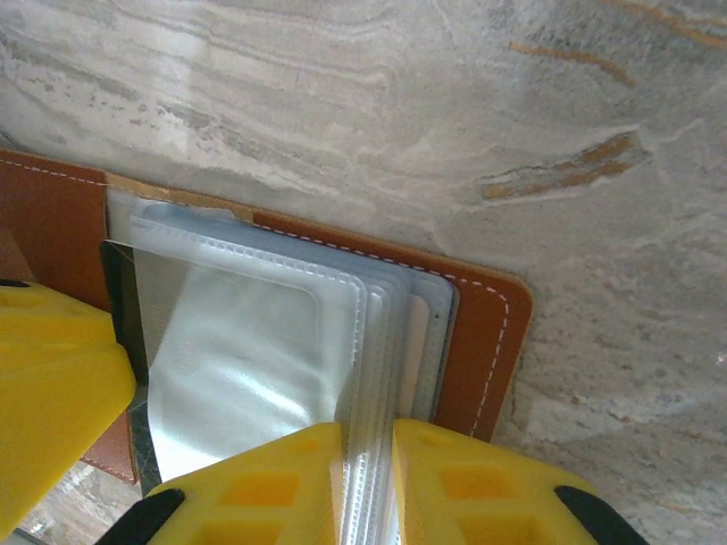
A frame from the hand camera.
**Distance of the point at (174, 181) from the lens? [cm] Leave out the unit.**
10.2

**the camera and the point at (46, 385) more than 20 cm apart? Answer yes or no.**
no

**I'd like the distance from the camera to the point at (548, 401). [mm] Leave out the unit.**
85

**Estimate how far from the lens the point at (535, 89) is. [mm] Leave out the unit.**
67

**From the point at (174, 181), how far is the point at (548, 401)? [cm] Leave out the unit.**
9.3

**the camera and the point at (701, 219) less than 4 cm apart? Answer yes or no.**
no

